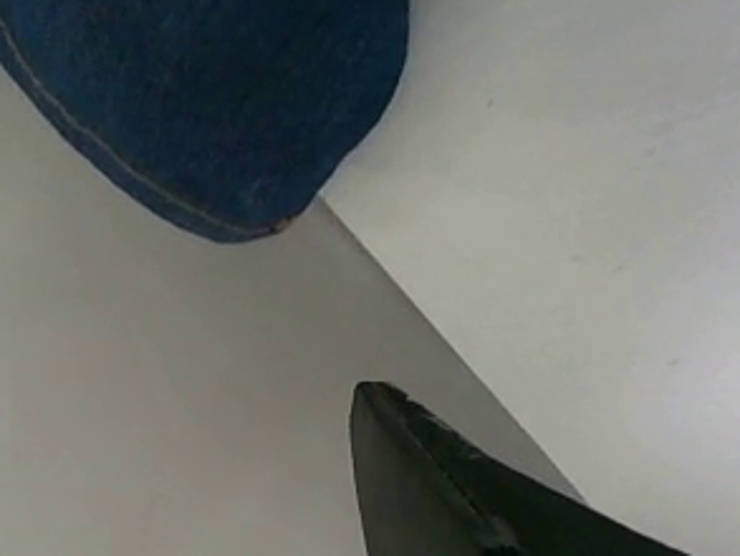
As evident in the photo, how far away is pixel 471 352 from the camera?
0.21 meters

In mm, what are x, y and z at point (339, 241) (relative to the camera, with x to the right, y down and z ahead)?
(-7, -8, 207)

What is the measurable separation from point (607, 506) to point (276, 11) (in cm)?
15.5

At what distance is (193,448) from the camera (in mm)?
234

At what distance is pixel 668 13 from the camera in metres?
0.13

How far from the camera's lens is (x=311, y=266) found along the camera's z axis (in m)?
0.22

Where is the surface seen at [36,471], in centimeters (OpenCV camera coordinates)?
(-7.3, 4.2, 20.6)

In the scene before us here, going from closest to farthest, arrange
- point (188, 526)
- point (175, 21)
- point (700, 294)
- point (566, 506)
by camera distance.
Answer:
point (566, 506)
point (175, 21)
point (700, 294)
point (188, 526)

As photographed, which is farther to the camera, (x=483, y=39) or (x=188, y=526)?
(x=188, y=526)

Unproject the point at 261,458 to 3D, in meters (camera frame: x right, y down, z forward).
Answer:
(-0.028, 0.045, 0.247)

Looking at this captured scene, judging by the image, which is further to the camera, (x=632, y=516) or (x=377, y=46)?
(x=632, y=516)

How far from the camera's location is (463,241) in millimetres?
186

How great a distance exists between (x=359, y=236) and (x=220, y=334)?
0.189 ft

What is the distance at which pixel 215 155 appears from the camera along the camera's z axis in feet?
0.51

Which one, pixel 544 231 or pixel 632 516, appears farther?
pixel 632 516

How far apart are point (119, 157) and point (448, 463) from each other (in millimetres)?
88

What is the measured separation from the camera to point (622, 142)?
0.502ft

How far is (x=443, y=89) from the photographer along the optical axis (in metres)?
0.16

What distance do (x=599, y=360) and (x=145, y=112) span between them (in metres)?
0.10

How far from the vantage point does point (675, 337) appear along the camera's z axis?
18.1 centimetres

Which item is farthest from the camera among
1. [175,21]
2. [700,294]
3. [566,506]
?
[700,294]

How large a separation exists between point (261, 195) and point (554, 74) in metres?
0.05

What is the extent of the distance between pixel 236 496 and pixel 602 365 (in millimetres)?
96
